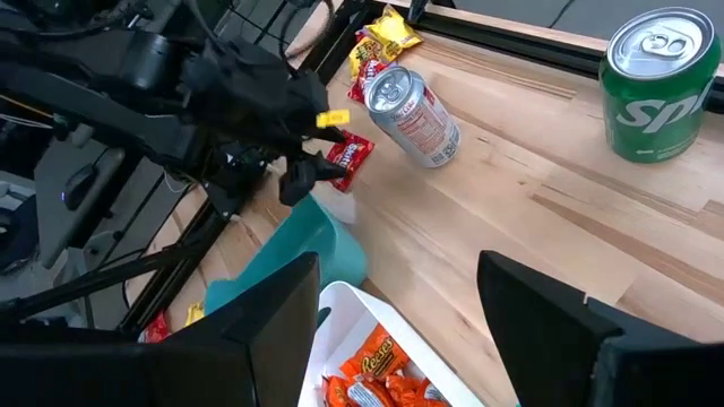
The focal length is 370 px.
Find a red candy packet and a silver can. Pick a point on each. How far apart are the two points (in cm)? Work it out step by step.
Red candy packet: pixel (347, 154), depth ≈ 53.4 cm
Silver can: pixel (408, 112), depth ≈ 35.6 cm
Offset across the image ≈ 7.2 cm
Depth offset = 53.4 − 35.6 = 17.8 cm
Straight-line distance = √(offset across the image² + depth offset²) = √(7.2² + 17.8²) = 19.2 cm
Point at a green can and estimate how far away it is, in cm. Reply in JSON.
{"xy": [660, 63], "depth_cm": 23.2}
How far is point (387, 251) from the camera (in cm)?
44.5
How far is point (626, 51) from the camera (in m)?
0.247
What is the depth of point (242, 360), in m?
0.056
